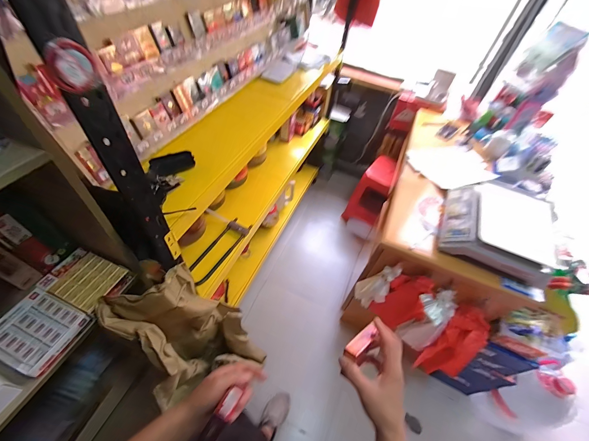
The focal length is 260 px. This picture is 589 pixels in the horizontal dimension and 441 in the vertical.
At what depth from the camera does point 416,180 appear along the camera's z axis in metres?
1.211

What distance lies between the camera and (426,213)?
3.412ft

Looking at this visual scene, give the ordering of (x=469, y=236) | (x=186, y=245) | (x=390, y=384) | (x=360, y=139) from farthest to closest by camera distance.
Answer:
(x=360, y=139) > (x=186, y=245) > (x=469, y=236) > (x=390, y=384)

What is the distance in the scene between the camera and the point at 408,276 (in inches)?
41.01

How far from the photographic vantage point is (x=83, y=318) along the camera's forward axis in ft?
1.932

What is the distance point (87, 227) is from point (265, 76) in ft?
2.839

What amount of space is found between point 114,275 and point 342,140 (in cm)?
209.4

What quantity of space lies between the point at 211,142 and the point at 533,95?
4.740 feet

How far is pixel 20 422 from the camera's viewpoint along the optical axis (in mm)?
654

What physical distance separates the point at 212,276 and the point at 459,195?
1.018 meters

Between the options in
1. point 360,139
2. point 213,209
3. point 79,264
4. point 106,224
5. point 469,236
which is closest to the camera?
point 106,224

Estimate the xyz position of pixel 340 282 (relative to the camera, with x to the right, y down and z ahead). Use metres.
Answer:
(0.331, 0.449, 1.921)

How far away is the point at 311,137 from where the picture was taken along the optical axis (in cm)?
172.1

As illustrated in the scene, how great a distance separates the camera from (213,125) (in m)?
0.881

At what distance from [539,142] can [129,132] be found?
186.1 cm

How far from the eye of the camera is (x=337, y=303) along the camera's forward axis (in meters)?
1.786

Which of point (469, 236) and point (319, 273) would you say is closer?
point (469, 236)

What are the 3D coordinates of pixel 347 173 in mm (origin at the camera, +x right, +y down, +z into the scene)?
(489, -431, 2429)

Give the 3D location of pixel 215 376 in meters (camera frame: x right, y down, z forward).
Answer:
(-0.128, 0.251, 0.426)

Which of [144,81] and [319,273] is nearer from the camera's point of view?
[144,81]

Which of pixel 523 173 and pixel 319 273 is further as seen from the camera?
pixel 319 273

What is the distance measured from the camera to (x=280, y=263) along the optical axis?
6.205 feet

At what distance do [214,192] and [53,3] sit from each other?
0.495 metres
